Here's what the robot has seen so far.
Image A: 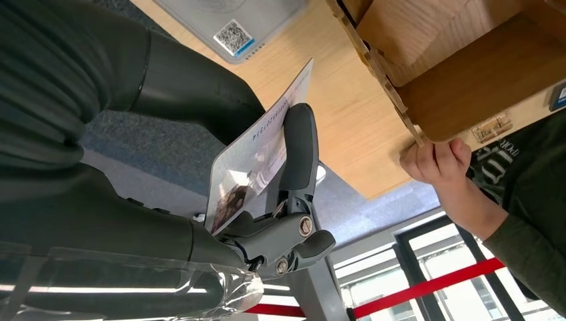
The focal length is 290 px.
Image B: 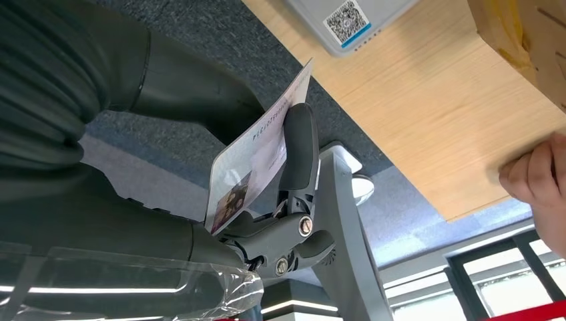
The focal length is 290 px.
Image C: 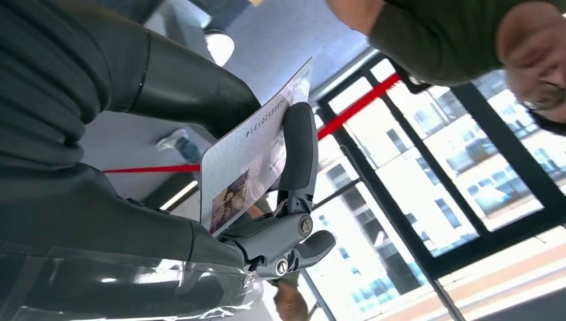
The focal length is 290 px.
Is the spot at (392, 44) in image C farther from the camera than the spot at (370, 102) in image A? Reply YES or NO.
YES

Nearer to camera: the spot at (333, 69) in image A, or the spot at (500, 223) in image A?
spot at (333, 69) in image A

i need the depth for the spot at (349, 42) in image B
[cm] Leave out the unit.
19.1

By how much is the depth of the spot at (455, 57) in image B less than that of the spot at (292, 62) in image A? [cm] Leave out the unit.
4.2

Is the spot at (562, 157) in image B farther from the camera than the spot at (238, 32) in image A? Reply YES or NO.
YES

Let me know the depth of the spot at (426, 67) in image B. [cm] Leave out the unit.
25.1

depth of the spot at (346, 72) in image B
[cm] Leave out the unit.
24.6

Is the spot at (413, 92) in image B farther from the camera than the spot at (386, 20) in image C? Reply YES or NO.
NO

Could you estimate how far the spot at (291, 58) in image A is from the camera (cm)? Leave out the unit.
28.5

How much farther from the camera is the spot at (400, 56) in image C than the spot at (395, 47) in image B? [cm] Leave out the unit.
45.1

